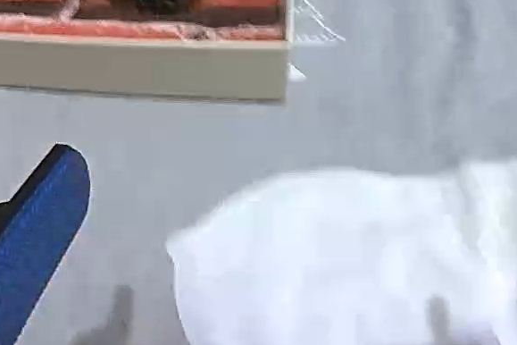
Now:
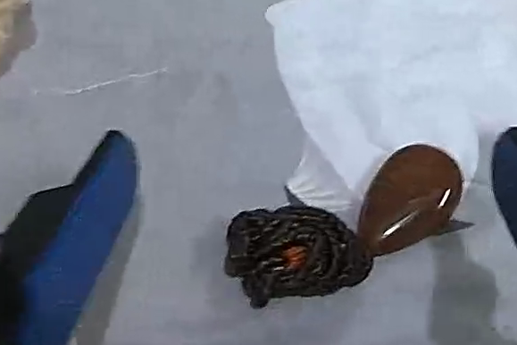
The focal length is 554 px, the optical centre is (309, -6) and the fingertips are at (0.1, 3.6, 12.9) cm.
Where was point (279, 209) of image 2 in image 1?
out of view
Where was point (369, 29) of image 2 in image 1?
[266, 257]
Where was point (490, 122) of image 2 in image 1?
[383, 343]
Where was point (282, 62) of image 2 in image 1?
[181, 299]
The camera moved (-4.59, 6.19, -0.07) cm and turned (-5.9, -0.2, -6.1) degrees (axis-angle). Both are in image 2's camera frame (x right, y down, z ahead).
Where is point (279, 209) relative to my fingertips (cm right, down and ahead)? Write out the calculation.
Match in image 1: out of view, so can't triangulate
Depth by eye: about 13.2 cm
Right of the camera: about -0.7 cm
Down from the camera: about 5.4 cm
From the fingertips = (right, down, depth) - fingertips = (-0.7, 5.4, 13.2) - (0.1, 3.6, 12.9) = (-0.8, 1.8, 0.3) cm
Between the fingers? maybe
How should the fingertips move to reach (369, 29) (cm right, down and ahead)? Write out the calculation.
Match in image 1: (266, 257)
Lens distortion: too large to triangulate
Depth by eye: about 19.7 cm
Right of the camera = (x - centre x) * depth / focal length = (369 - 309) * 19.7 / 554 = 2.1 cm
Down from the camera = (y - centre y) * depth / focal length = (29 - (-6)) * 19.7 / 554 = 1.2 cm
From the fingertips = (right, down, depth) - fingertips = (2.1, 1.2, 19.7) - (0.1, 3.6, 12.9) = (2.0, -2.4, 6.8) cm
Between the fingers? no
